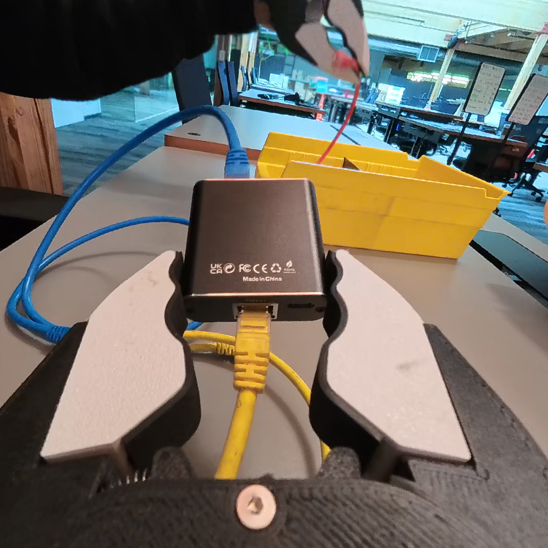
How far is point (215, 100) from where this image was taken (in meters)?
3.402

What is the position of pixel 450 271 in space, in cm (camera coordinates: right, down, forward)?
(22.7, -0.4, 44.8)

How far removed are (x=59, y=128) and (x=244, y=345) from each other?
4.911 m

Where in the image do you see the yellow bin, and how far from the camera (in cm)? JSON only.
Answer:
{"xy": [396, 217], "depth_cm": 42.6}

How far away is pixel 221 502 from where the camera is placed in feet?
0.164

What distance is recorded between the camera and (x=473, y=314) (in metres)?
0.361

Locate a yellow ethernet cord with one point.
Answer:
(247, 363)

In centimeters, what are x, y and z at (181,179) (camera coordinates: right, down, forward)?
(-16.8, -17.1, 58.9)

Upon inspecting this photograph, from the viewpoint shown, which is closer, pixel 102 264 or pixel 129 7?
pixel 102 264

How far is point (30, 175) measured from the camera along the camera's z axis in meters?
0.795

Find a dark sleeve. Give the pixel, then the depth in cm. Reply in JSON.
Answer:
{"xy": [73, 19], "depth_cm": 35.8}

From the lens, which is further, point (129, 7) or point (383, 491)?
point (129, 7)

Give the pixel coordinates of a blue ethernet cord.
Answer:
[96, 174]

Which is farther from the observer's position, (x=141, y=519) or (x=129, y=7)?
(x=129, y=7)

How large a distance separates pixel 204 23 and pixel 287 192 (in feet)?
1.221

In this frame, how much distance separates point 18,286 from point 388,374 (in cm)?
27.6

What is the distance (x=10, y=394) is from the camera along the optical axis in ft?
0.595

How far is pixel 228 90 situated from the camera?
9.637 ft

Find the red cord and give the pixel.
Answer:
[354,101]

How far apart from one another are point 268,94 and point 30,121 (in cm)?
311.3

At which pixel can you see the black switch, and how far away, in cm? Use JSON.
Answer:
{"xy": [254, 242], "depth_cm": 12.6}

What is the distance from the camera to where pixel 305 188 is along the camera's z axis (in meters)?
0.143

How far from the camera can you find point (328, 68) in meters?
0.393
